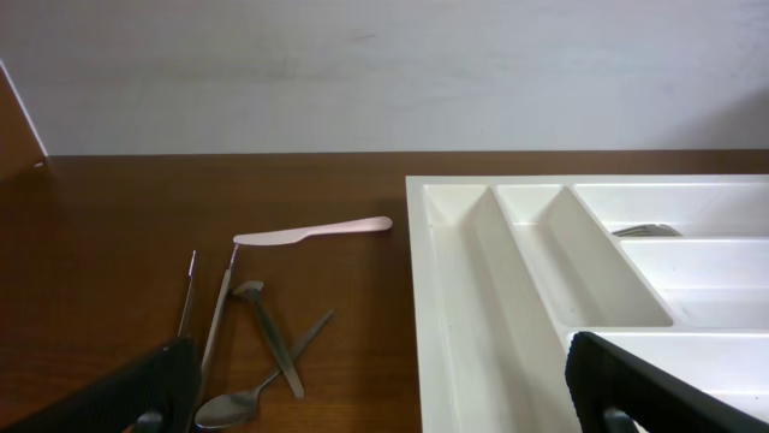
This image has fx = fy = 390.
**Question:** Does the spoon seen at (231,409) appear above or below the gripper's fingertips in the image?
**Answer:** The spoon seen at (231,409) appears below the gripper's fingertips in the image.

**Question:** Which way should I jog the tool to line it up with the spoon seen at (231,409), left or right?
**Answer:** Left, no doubt.

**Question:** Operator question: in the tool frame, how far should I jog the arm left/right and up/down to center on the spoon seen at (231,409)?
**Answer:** Shift 4.1 inches left and 6.2 inches down.

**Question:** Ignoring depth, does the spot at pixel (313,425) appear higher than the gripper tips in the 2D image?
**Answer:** No.

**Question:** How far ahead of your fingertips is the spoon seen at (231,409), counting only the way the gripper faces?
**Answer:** The spoon seen at (231,409): 4.2 inches.

